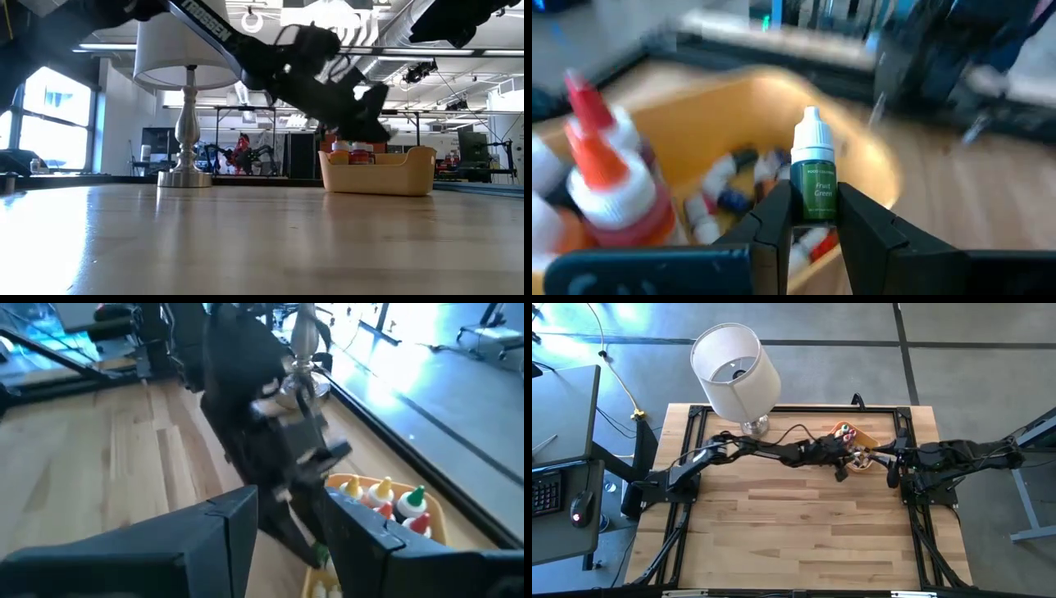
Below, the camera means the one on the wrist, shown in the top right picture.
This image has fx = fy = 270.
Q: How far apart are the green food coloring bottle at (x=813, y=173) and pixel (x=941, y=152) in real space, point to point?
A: Roughly 22.7cm in a straight line.
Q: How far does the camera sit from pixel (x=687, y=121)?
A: I'd say 19.2cm.
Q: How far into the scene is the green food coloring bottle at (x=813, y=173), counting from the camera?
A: Its depth is about 9.8cm.
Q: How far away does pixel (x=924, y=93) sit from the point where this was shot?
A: The camera is 30.3cm from pixel (x=924, y=93).
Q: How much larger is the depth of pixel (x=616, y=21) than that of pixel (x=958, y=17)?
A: Pixel (x=616, y=21) sits 226.3cm further back.
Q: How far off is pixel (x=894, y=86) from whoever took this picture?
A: Pixel (x=894, y=86) sits about 30.7cm away.
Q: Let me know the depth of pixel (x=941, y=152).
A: Pixel (x=941, y=152) sits about 27.4cm away.
